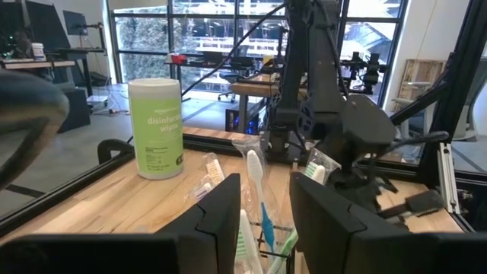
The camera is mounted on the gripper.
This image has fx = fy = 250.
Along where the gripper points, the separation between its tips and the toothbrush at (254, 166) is 118 mm.
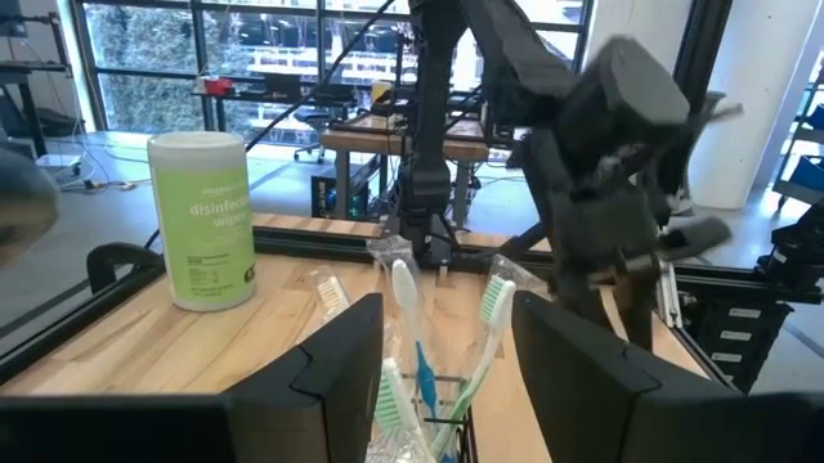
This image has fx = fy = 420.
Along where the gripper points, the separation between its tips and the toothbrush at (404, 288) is 129 mm.
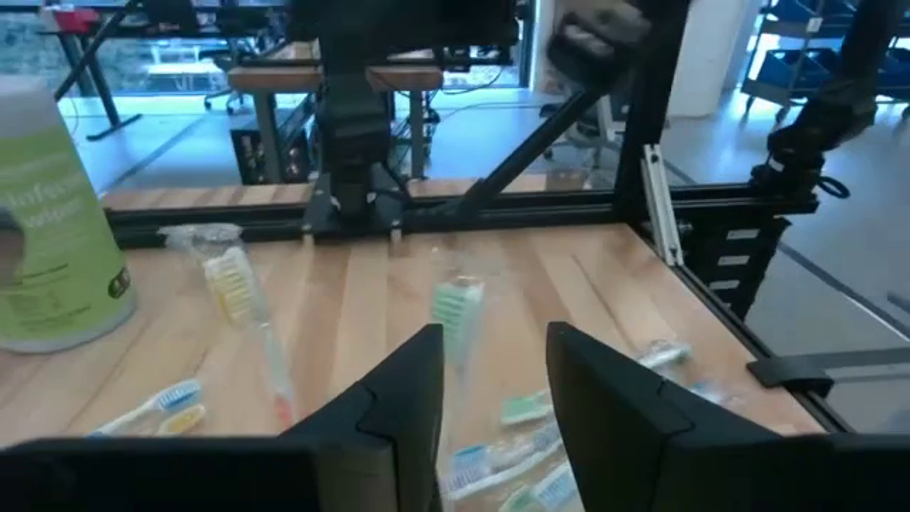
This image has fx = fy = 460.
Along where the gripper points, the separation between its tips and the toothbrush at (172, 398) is 187 mm.
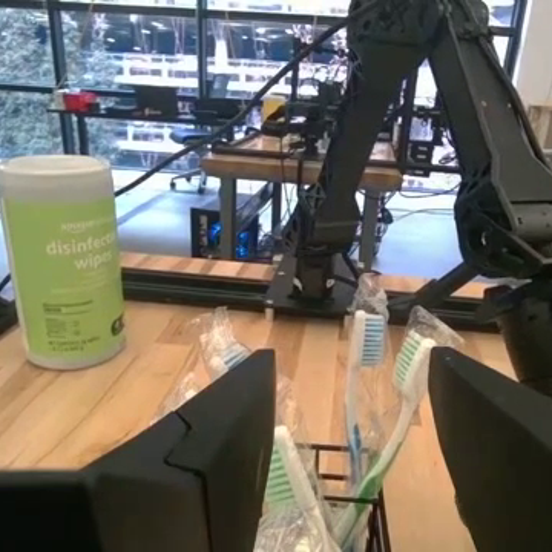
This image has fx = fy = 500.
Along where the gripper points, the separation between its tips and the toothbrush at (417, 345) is 111 mm.
